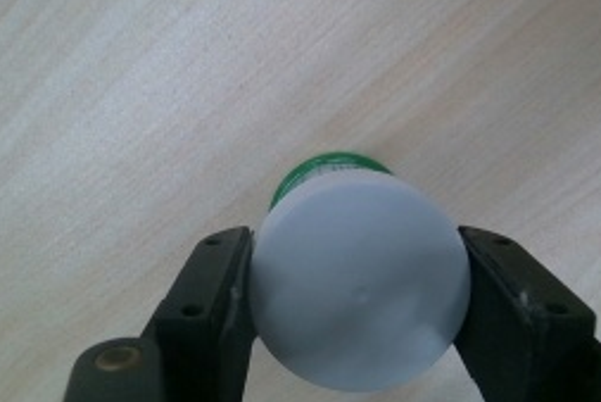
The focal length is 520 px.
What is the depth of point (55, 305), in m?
0.15
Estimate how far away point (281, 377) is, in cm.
15.5
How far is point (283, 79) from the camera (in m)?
0.13
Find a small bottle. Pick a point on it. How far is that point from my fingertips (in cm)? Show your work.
Where the fingertips would meet: pixel (351, 265), depth ≈ 11.2 cm
Small bottle: pixel (362, 274), depth ≈ 8.7 cm
Forward = object depth − fingertip depth = 8.7 − 11.2 = -2.5 cm
Right of the fingertips ≈ 0.0 cm
Down from the fingertips ≈ 0.0 cm
Distance = √(forward² + right² + down²) = √((-2.5)² + 0.0² + 0.0²) = 2.5 cm
